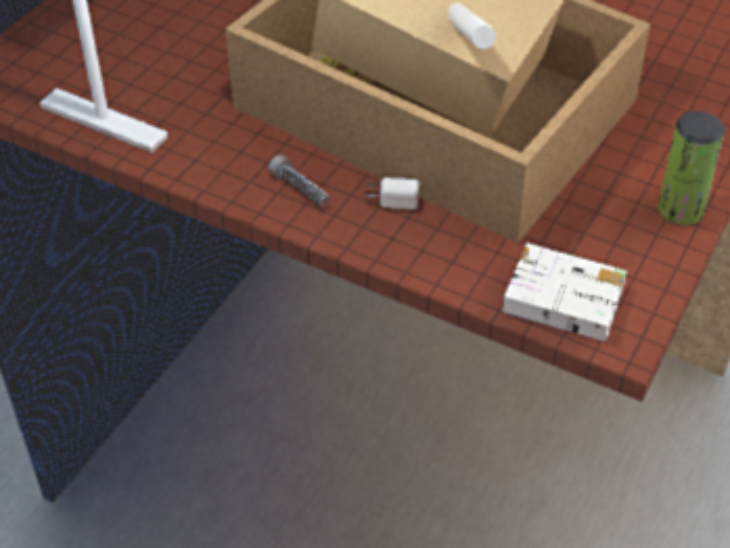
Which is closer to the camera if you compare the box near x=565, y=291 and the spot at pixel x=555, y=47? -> box near x=565, y=291
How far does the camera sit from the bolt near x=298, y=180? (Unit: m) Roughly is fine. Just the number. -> 1.4
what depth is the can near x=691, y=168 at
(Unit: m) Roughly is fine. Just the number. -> 1.3
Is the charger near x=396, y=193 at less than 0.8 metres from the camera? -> no
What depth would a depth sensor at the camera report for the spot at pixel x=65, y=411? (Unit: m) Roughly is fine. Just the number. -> 2.1
